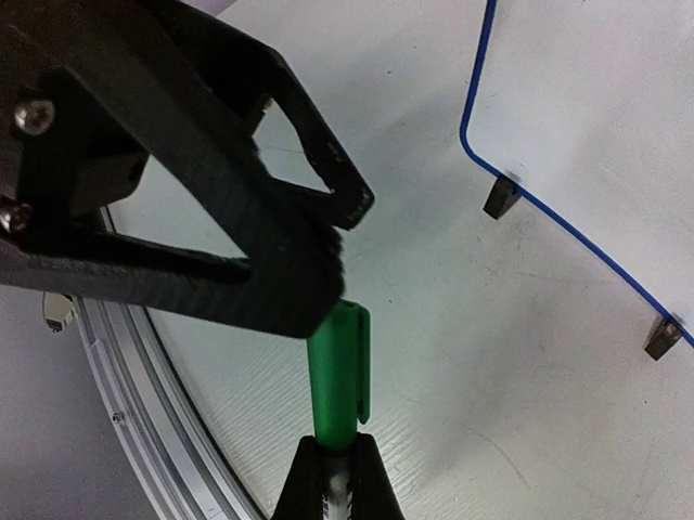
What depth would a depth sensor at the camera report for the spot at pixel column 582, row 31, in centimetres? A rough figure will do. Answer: 13 centimeters or so.
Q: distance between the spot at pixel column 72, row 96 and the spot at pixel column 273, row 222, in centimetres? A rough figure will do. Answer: Best guess: 4 centimeters.
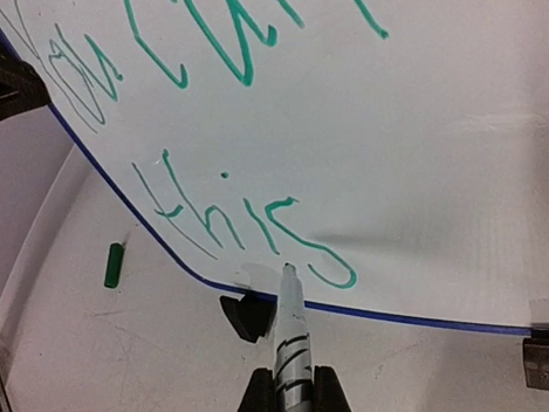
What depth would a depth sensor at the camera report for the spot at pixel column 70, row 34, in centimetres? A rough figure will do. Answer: 13 centimeters or so.
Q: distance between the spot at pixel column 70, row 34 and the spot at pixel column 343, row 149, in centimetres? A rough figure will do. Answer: Best guess: 11 centimeters.
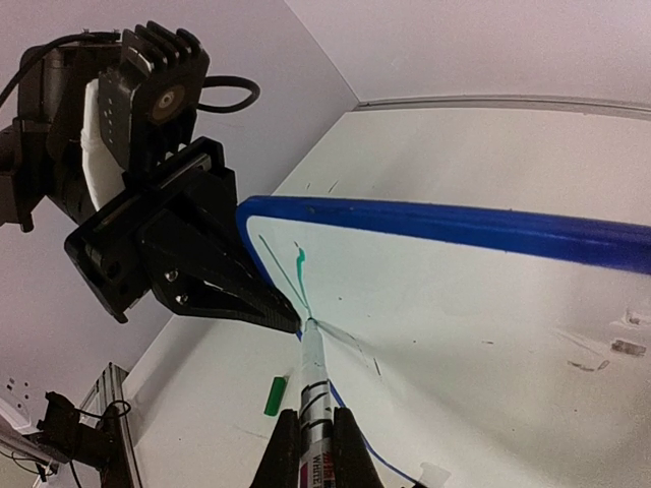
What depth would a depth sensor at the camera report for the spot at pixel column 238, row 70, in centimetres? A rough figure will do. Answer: 58 centimeters or so.
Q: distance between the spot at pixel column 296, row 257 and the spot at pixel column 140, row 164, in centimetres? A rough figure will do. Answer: Best guess: 7 centimeters.
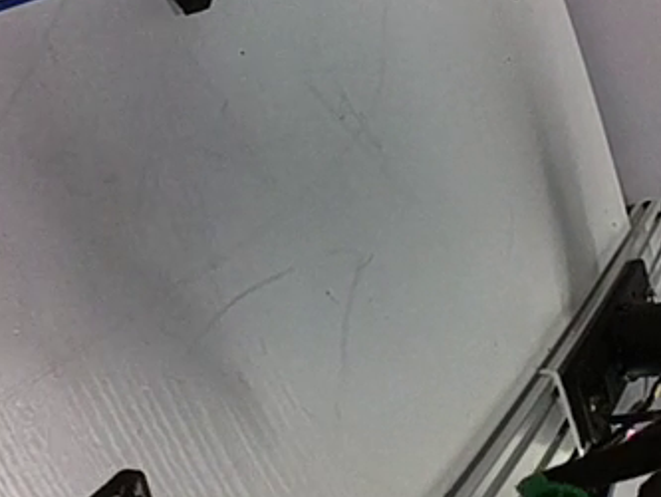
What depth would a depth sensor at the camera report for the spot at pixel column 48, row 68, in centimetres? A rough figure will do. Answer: 23 centimeters or so.
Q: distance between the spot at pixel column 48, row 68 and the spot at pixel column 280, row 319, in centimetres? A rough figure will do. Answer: Best guess: 15 centimeters.
